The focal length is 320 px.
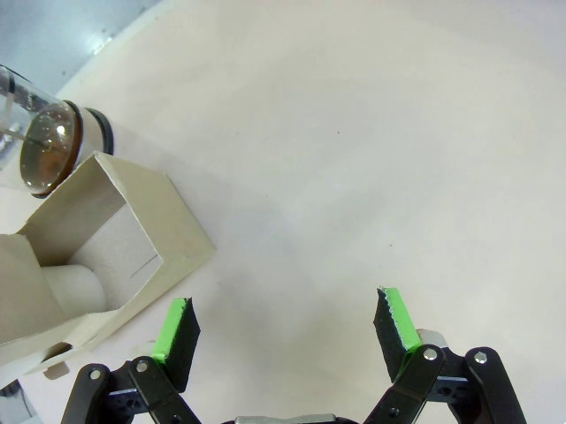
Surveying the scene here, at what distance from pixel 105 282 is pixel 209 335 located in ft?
0.365

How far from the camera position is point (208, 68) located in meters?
0.264

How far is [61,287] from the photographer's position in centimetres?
21.0

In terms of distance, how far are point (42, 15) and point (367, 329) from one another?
2447mm

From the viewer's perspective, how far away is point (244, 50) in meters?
0.260

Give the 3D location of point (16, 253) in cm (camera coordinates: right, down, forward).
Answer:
(-17.5, 2.4, 15.8)

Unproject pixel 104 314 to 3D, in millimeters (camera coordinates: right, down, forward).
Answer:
(-103, 57, 160)

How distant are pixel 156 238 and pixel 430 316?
7.94 inches

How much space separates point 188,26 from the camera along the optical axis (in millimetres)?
272

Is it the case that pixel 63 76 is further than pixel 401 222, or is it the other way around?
pixel 63 76

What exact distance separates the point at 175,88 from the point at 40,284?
0.660ft

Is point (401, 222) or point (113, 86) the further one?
point (113, 86)

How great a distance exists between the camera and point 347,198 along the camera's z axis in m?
0.238

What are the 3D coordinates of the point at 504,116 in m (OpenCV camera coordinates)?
(0.192, -0.087, 0.223)

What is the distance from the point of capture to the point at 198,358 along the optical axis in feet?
0.806

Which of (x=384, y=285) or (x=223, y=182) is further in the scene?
(x=223, y=182)

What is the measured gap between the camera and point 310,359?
0.233m

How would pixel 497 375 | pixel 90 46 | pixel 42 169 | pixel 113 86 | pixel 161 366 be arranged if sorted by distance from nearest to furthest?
pixel 497 375
pixel 161 366
pixel 42 169
pixel 113 86
pixel 90 46

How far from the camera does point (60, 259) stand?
254mm

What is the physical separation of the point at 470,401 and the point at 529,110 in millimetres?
266

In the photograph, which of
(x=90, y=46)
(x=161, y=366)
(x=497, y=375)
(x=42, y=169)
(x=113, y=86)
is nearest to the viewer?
(x=497, y=375)

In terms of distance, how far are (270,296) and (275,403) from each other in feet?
0.304

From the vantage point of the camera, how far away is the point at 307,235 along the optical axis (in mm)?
241
